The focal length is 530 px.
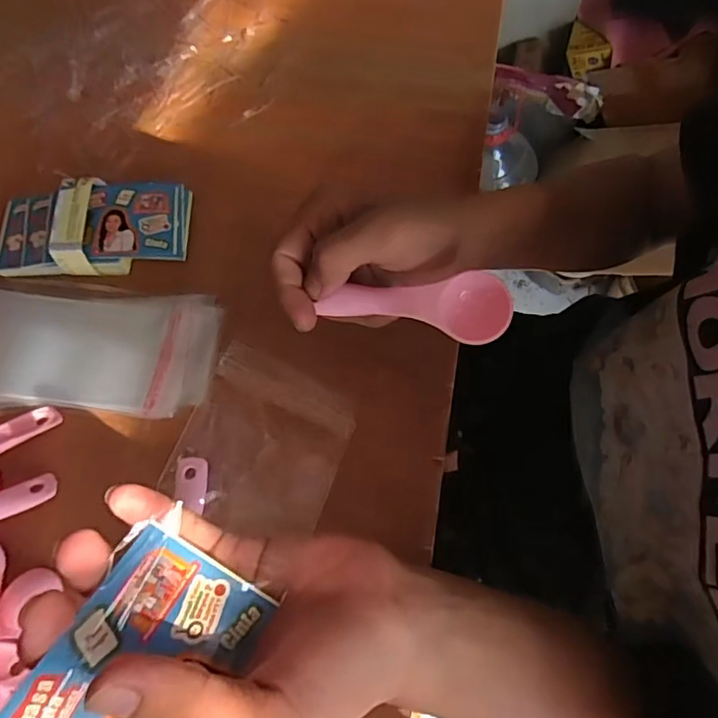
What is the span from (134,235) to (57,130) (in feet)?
0.472

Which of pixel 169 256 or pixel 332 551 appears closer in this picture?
pixel 332 551

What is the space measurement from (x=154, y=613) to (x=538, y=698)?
0.197 meters

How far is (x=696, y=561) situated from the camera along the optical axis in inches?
9.66

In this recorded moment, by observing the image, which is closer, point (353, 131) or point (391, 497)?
point (391, 497)

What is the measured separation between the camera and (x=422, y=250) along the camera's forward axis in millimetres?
257

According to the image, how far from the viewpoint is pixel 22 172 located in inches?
17.92

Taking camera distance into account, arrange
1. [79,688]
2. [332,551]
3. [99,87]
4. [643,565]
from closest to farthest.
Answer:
[79,688] → [332,551] → [643,565] → [99,87]

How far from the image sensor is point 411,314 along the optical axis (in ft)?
0.862

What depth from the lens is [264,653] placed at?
0.660 feet

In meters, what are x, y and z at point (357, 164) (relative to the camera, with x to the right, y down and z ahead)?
(0.001, -0.168, 0.437)

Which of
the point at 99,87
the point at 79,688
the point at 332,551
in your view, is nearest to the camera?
the point at 79,688

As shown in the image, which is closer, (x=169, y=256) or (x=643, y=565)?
(x=643, y=565)

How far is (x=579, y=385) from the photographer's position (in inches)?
15.43

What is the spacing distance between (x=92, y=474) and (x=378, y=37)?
0.434m

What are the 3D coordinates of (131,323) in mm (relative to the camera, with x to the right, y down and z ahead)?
(-159, -29, 401)

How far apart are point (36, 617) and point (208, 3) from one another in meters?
0.525

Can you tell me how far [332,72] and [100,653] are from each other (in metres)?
0.449

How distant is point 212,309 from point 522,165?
905 mm

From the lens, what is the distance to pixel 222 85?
0.463 meters

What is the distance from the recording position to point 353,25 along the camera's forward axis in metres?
0.474

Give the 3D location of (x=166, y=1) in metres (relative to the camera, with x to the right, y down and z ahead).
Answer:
(-0.183, -0.348, 0.503)

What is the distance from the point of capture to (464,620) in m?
0.248
